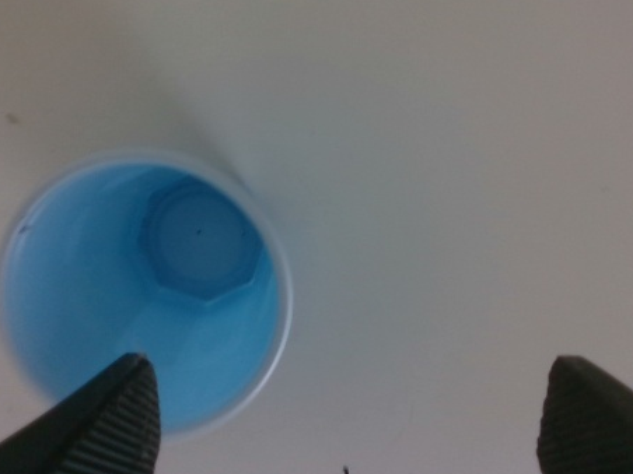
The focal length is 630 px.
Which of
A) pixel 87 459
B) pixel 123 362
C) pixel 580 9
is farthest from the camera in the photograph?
pixel 580 9

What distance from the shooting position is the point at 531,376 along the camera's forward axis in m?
0.251

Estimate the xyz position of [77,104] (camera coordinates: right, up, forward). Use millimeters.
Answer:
(-88, 49, 235)

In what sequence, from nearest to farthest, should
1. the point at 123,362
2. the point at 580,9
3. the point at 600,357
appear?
1. the point at 123,362
2. the point at 580,9
3. the point at 600,357

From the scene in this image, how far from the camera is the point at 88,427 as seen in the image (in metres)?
0.088

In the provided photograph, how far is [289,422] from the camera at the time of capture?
0.255m

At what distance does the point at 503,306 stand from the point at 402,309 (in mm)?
39

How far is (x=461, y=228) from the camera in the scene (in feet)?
0.793

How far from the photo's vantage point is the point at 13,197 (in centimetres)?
24.1

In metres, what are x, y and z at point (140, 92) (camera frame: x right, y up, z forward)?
(-0.065, 0.053, 0.235)

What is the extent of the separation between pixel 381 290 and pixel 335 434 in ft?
0.204

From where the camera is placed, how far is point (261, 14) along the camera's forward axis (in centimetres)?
22.9

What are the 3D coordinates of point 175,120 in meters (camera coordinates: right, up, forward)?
(-0.052, 0.043, 0.236)

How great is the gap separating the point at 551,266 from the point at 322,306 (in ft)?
0.292

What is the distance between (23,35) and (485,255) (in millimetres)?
190

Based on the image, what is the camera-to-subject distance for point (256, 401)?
9.98 inches

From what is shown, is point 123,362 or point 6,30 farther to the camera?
point 6,30

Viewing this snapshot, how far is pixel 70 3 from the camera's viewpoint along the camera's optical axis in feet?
0.752

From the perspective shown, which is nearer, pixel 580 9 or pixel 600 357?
pixel 580 9

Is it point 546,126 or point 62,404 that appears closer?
point 62,404

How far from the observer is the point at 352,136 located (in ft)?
0.774

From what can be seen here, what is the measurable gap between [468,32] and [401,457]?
16.7 cm

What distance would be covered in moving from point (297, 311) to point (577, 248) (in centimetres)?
11.0
